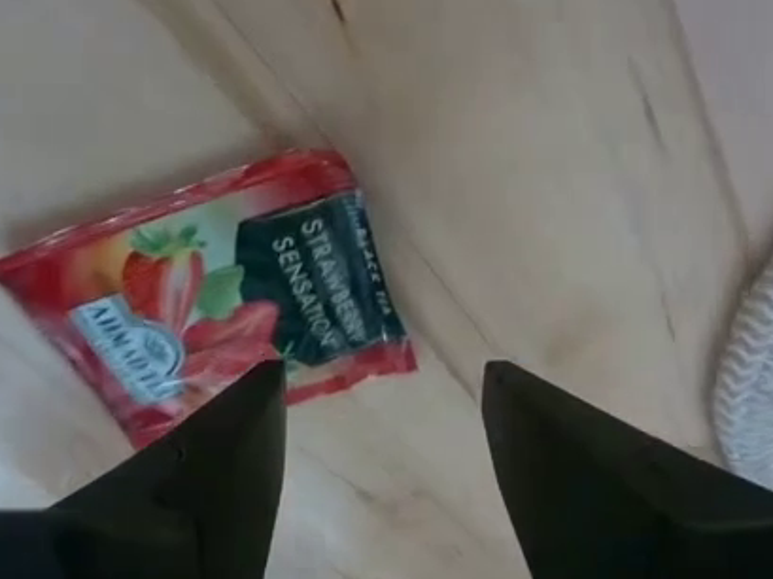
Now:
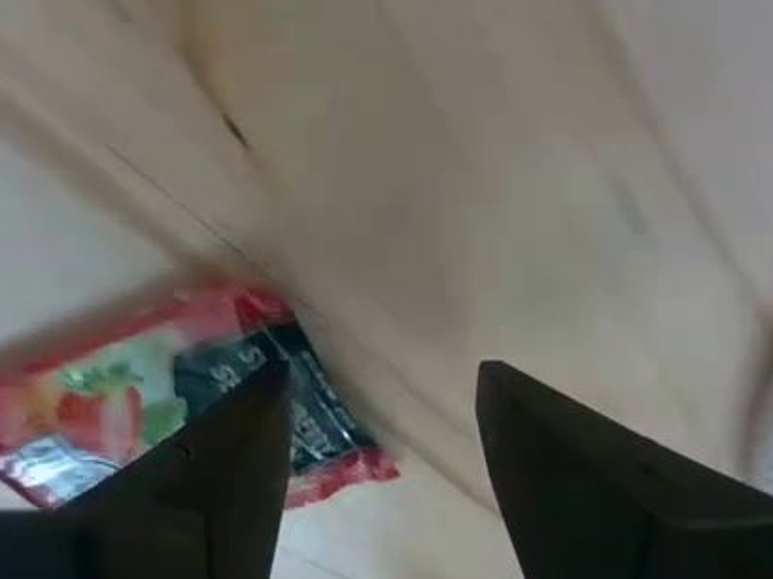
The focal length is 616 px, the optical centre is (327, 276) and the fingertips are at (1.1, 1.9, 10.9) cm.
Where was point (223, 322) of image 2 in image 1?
[291, 191]
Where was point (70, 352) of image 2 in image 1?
[146, 208]
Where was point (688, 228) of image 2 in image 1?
[695, 144]
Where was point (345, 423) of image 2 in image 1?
[381, 308]
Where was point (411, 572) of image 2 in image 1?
[408, 476]
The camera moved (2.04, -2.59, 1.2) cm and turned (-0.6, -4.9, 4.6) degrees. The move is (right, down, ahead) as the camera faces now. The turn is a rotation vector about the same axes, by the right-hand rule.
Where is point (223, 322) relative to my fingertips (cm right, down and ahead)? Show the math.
In image 1: (291, 191)
Lens distortion: small
Without the rotation = (291, 191) rotated by (0.6, 4.9, -4.6) degrees = (337, 186)
Parallax in y = 186 − 322 = -136 px
Pixels from centre = 186 − 276 = -90 px
Depth = (focal length × move down − pixels from centre × move ahead) ÷ parallax = (616 × (-2.59) − (-90) × 1.2) ÷ (-136) = (-1595.44 − (-108)) ÷ (-136) = -1487.44 ÷ (-136) = 10.9 cm
Right of the camera = (x − centre x) × depth ÷ focal length = (223 − 327) × 10.9 ÷ 616 = -1.8 cm
Down from the camera = (y − centre y) × depth ÷ focal length = (322 − 276) × 10.9 ÷ 616 = 0.8 cm
From the fingertips = (right, down, depth) − fingertips = (-1.8, 0.8, 10.9) − (1.1, 1.9, 10.9) = (-2.9, -1.1, 0.0) cm
Between the fingers? maybe
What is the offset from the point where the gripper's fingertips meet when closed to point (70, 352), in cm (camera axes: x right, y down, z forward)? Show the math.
In image 1: (146, 208)
Lens distortion: small
Without the rotation = (146, 208) rotated by (0.6, 4.9, -4.6) degrees = (197, 215)
Parallax in y = 215 − 352 = -137 px
Pixels from centre = 215 − 276 = -61 px
Depth = (focal length × move down − pixels from centre × move ahead) ÷ parallax = (616 × (-2.59) − (-61) × 1.2) ÷ (-137) = (-1595.44 − (-73.2)) ÷ (-137) = -1522.24 ÷ (-137) = 11.1 cm
Right of the camera = (x − centre x) × depth ÷ focal length = (70 − 327) × 11.1 ÷ 616 = -4.6 cm
Down from the camera = (y − centre y) × depth ÷ focal length = (352 − 276) × 11.1 ÷ 616 = 1.4 cm
From the fingertips = (right, down, depth) − fingertips = (-4.6, 1.4, 11.1) − (1.1, 1.9, 10.9) = (-5.7, -0.5, 0.2) cm
Between the fingers? no
